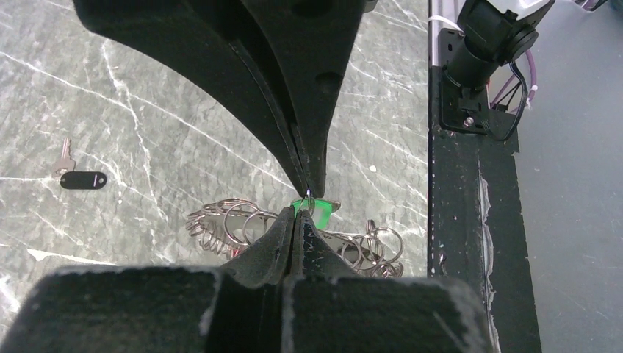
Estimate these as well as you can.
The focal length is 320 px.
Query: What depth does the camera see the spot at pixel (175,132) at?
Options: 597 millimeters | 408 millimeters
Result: 408 millimeters
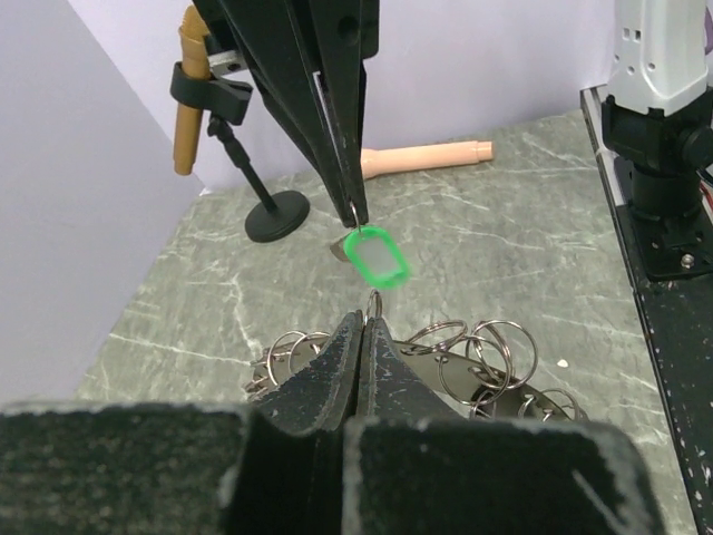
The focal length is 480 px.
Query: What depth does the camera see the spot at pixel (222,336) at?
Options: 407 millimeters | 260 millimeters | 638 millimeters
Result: 638 millimeters
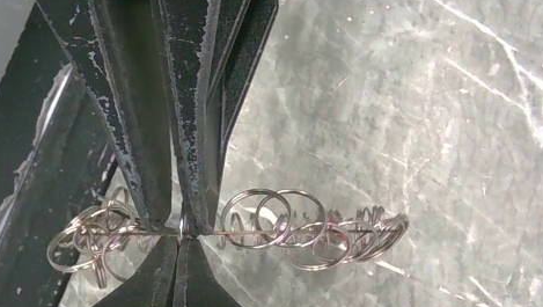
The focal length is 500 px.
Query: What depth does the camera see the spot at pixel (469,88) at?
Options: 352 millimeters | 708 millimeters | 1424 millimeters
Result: 352 millimeters
